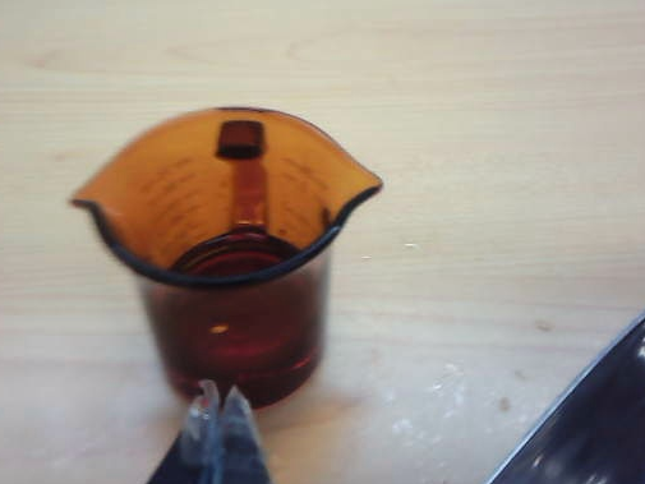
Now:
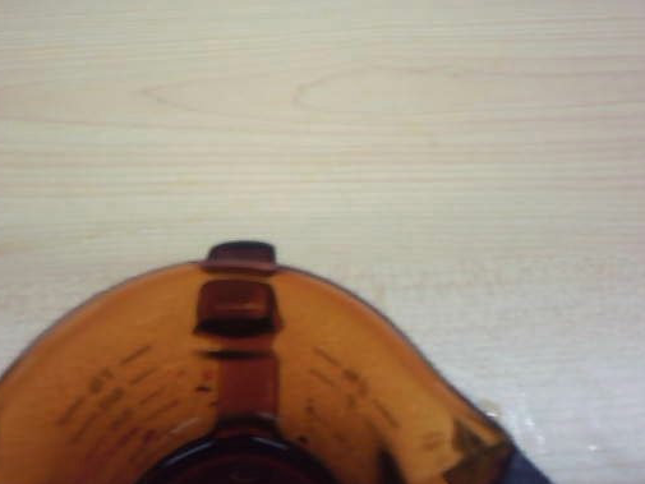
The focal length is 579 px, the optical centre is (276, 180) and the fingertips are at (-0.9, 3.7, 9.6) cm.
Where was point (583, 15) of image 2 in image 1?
out of view
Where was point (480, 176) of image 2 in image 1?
[426, 103]
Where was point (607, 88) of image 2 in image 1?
[535, 41]
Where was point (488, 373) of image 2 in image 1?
[413, 220]
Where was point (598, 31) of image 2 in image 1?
out of view
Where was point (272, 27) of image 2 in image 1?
[273, 1]
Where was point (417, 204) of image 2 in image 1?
[376, 122]
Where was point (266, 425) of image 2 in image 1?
[260, 230]
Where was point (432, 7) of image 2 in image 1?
out of view
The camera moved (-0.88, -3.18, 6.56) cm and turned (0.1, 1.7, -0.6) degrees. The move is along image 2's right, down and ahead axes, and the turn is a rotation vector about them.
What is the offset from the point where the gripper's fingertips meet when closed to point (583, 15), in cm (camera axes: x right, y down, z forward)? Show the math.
Same point in image 1: out of view, so can't triangulate
Estimated depth: about 27.3 cm
Right of the camera: about 14.3 cm
Down from the camera: about -7.7 cm
From the fingertips = (right, down, depth) - fingertips = (14.3, -7.7, 27.3) - (-0.9, 3.7, 9.6) = (15.2, -11.4, 17.7) cm
Between the fingers? no
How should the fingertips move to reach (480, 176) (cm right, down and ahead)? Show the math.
Same point in image 1: (426, 103)
Lens distortion: small
With the camera's turn undone = (426, 103) rotated by (-0.1, -1.7, 0.6) degrees = (409, 106)
Parallax in x = 409 - 480 = -71 px
Pixels from centre = 409 - 276 = 133 px
Depth = (focal length * move right - pixels from centre * move ahead) / parallax = (579 * (-0.88) - 133 * 6.56) / (-71) = (-509.52 - 872.48) / (-71) = -1382 / (-71) = 19.5 cm
Right of the camera = (x - centre x) * depth / focal length = (480 - 276) * 19.5 / 579 = 6.9 cm
Down from the camera = (y - centre y) * depth / focal length = (176 - 180) * 19.5 / 579 = -0.1 cm
From the fingertips = (right, down, depth) - fingertips = (6.9, -0.1, 19.5) - (-0.9, 3.7, 9.6) = (7.8, -3.8, 9.9) cm
Between the fingers? no
